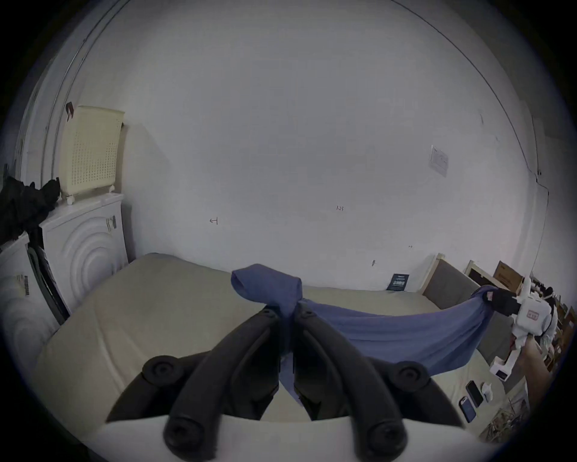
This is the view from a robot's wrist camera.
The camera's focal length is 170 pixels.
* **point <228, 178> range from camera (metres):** 0.778
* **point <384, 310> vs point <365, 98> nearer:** point <365, 98>
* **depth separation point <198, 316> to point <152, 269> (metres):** 0.140
